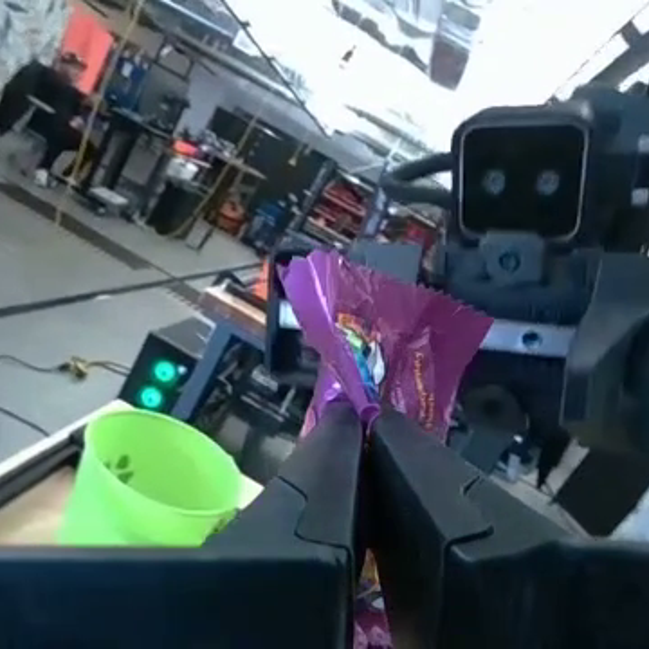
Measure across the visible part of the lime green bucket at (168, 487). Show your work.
Actual span ≈ 14.5 cm
Edge pixels: (76, 477), (240, 477)
Apparent span = 240 - 76 = 164 px
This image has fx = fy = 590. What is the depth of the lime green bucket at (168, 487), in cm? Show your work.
Depth = focal length * actual span / apparent span = 590 * 14.5 / 164 = 52.2 cm
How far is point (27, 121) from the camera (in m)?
5.067
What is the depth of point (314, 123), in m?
5.268
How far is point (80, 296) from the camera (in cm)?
361.1
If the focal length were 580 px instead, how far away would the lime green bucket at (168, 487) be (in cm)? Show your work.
Depth = focal length * actual span / apparent span = 580 * 14.5 / 164 = 51.3 cm
